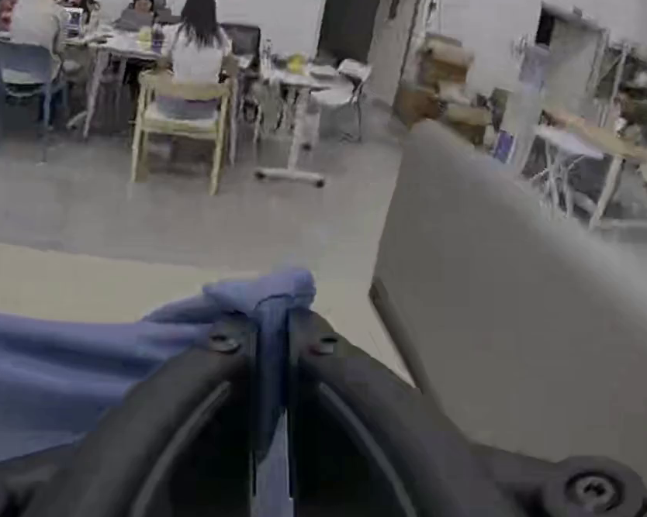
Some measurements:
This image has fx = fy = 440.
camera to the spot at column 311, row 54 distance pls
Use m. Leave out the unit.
5.35
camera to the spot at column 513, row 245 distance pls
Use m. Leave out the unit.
0.71
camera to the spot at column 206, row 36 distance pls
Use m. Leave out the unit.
2.26
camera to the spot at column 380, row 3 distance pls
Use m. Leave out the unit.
5.85
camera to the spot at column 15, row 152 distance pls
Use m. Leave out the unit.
2.50
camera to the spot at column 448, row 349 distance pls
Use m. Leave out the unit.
0.90
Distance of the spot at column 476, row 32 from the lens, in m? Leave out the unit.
5.76
